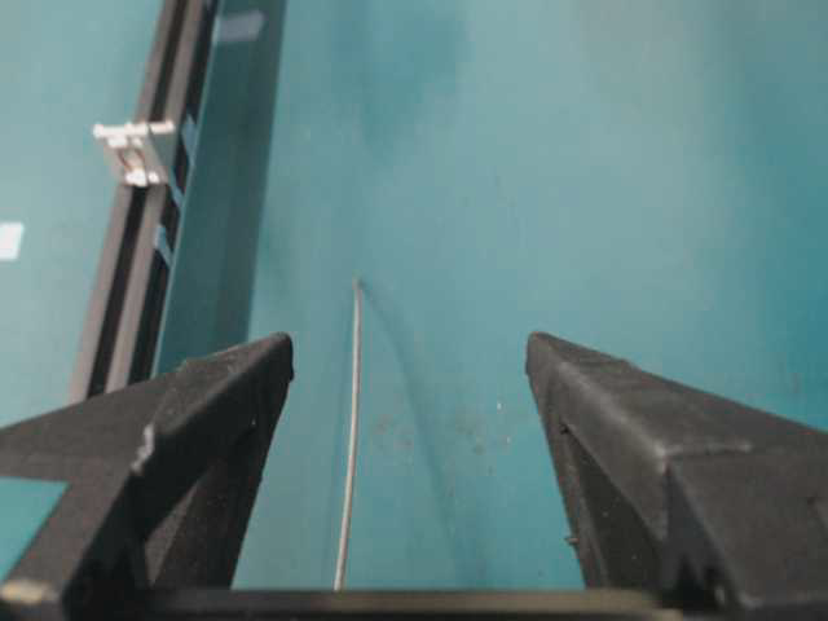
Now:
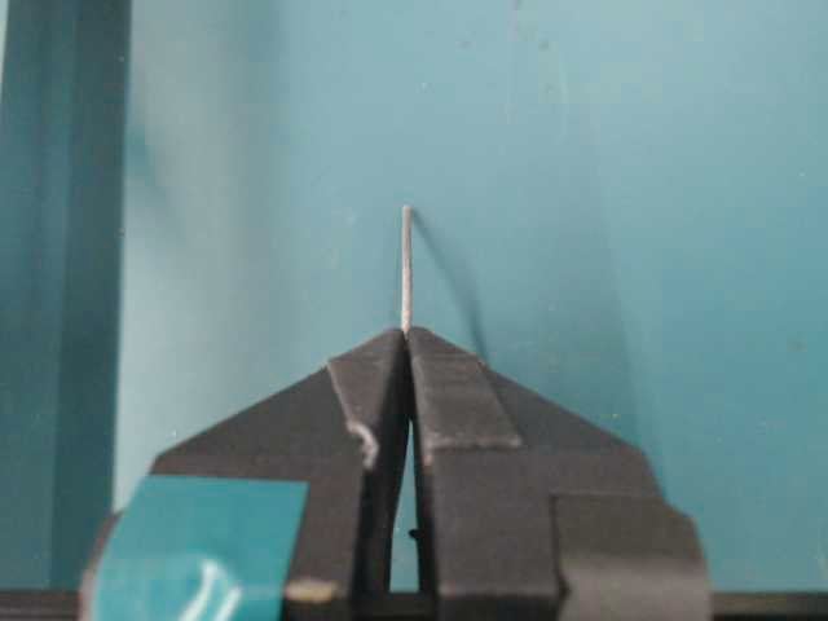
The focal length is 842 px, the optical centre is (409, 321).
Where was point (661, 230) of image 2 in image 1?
[592, 303]
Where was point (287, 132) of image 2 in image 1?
[366, 235]
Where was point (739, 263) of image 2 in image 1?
[638, 324]
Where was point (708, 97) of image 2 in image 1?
[623, 232]
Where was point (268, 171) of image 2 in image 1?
[353, 255]
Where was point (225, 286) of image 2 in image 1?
[321, 318]
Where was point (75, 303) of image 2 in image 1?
[225, 322]
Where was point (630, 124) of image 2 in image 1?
[576, 244]
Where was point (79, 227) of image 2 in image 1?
[232, 279]
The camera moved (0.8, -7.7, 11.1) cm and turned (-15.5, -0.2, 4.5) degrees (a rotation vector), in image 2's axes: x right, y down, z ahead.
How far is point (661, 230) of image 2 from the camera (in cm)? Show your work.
Match in image 1: (592, 303)
Lens distortion: small
With the camera's turn undone = (592, 303) rotated by (15.5, 0.2, -4.5) degrees = (592, 53)
Parallax in y = 53 − 230 = -177 px
Pixels from centre = 53 − 321 = -268 px
Depth = (focal length × move down − pixels from centre × move ahead) / parallax = (842 × (-7.7) − (-268) × 11.1) / (-177) = (-6483.4 − (-2974.8)) / (-177) = -3508.6 / (-177) = 19.8 cm
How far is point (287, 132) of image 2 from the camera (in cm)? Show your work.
Match in image 1: (366, 235)
Lens distortion: small
With the camera's turn undone = (366, 235) rotated by (15.5, 0.2, -4.5) degrees = (350, -4)
Parallax in y = -4 − 132 = -136 px
Pixels from centre = -4 − 321 = -325 px
Depth = (focal length × move down − pixels from centre × move ahead) / parallax = (842 × (-7.7) − (-325) × 11.1) / (-136) = (-6483.4 − (-3607.5)) / (-136) = -2875.9 / (-136) = 21.1 cm
